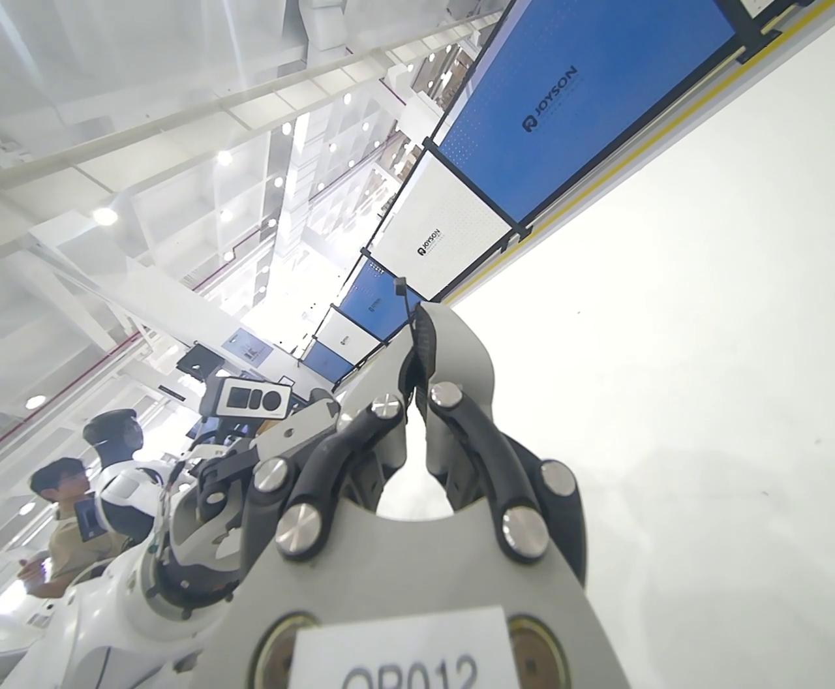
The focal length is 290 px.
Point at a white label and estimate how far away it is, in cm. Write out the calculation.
Location: (462, 649)
Opposite edges: (295, 647), (510, 647)
Span in pixels = 510 − 295 = 215 px
Physical span ≈ 3.3 cm
Distance = focal length × physical span / span in pixels = 290 × 3.3 / 215 = 4.5 cm
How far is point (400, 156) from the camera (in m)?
5.59
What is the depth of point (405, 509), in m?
0.32
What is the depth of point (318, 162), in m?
4.99
